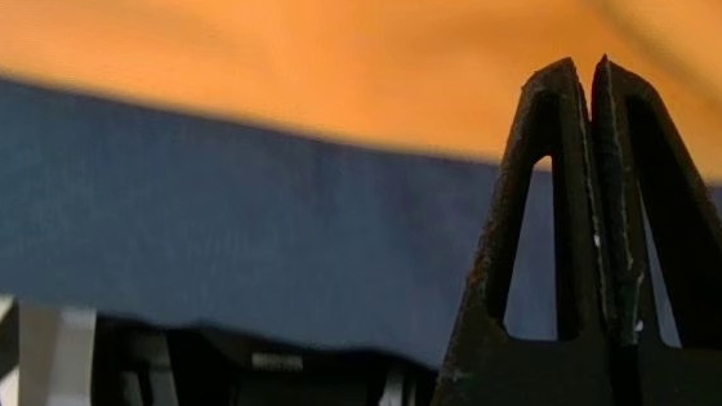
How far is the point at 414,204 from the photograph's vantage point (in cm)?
20.9

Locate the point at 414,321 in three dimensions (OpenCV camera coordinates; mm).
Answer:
(16, 32, 234)

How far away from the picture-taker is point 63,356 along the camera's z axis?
0.72m

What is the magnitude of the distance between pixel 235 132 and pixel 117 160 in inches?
1.49

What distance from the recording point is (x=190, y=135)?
22.3 cm

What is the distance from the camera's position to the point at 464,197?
0.680ft

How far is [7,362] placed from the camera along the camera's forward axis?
2.543 feet

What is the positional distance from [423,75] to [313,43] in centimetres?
2.4

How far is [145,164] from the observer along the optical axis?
23.2 cm

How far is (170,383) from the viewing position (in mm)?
746

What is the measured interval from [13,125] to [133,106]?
0.04 m

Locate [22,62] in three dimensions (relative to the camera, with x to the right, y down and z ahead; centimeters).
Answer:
(-7.5, -3.3, 20.2)

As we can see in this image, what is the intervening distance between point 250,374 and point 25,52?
1.790 ft

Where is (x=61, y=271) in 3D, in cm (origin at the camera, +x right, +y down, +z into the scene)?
(-8.7, 1.9, 26.9)

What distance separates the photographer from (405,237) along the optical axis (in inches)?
8.51

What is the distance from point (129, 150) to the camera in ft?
0.76

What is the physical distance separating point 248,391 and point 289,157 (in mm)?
542

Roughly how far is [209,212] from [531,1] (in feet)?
0.37
